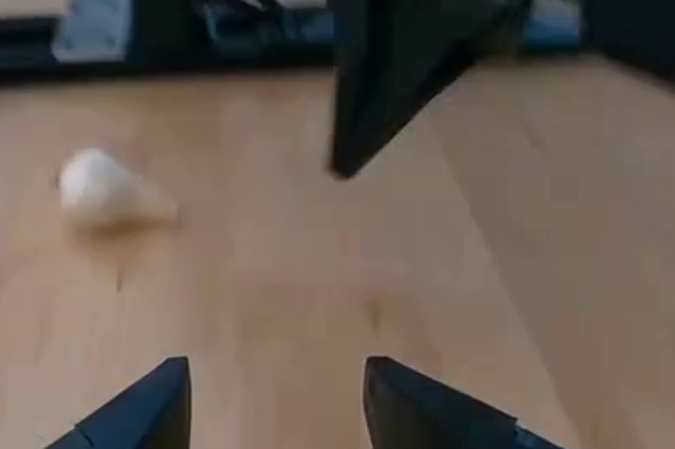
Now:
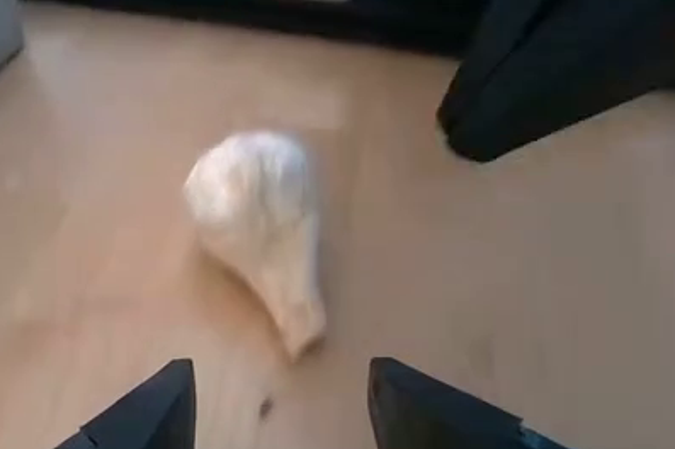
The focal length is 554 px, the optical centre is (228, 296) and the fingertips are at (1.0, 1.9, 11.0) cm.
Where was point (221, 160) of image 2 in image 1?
[76, 171]
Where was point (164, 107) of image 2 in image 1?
[26, 148]
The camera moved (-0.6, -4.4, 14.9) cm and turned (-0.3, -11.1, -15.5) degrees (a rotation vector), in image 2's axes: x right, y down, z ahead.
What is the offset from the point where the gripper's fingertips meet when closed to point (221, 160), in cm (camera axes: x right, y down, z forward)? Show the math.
In image 1: (76, 171)
Lens distortion: small, but there's too little parallax to triangulate reliably
Depth by eye ≈ 15.6 cm
Right of the camera = (x − centre x) × depth ÷ focal length = (221 − 228) × 15.6 ÷ 554 = -0.2 cm
Down from the camera = (y − centre y) × depth ÷ focal length = (160 − 296) × 15.6 ÷ 554 = -3.8 cm
From the fingertips = (right, down, depth) − fingertips = (-0.2, -3.8, 15.6) − (1.0, 1.9, 11.0) = (-1.2, -5.7, 4.6) cm
Between the fingers? no
